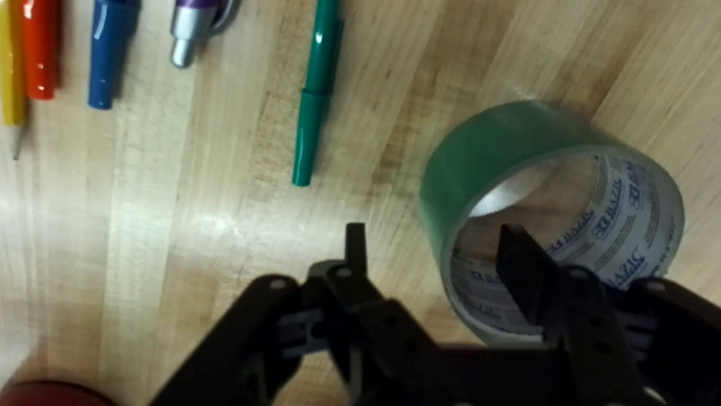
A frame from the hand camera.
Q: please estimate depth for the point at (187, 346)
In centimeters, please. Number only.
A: 22.7
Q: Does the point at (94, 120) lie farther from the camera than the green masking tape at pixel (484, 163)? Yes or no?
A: Yes.
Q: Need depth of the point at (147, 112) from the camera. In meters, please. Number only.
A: 0.166
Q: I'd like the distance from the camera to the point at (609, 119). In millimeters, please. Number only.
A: 174
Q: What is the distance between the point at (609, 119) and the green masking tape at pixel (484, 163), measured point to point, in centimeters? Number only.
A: 7.3
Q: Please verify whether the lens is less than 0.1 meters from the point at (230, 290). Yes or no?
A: No.
